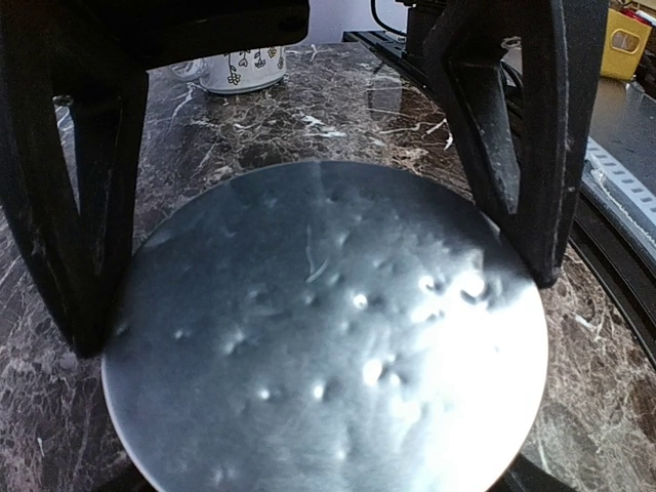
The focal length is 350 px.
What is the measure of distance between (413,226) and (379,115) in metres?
0.210

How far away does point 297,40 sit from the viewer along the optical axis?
87 millimetres

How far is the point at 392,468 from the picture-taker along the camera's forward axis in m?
0.040

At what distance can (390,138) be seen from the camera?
0.743ft

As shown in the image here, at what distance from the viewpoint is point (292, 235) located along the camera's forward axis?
69mm

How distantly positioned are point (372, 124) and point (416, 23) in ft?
0.535

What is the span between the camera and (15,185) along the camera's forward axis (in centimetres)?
3.9

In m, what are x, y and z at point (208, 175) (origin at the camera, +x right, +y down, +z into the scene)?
(-0.067, -0.043, 0.203)

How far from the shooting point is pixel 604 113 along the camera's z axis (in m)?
0.286

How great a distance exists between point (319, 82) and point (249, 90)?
0.067 metres

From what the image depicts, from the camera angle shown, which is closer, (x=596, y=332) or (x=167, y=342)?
(x=167, y=342)

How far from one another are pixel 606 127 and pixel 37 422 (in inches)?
18.45

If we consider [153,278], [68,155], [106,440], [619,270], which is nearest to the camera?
[153,278]

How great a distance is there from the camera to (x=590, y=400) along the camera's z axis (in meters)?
0.097

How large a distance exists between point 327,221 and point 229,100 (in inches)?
10.36

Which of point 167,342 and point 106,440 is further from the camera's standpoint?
point 106,440

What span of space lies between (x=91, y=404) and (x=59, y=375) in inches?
0.92

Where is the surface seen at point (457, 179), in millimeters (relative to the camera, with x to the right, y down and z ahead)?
(81, -39, 193)

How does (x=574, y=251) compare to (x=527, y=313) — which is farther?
(x=574, y=251)

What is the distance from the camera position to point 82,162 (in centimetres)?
7.0

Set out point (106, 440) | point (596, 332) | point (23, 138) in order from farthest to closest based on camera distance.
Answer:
point (596, 332) → point (106, 440) → point (23, 138)

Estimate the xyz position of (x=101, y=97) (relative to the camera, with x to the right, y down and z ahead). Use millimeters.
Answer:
(-55, -37, 71)

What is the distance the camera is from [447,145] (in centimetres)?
22.1
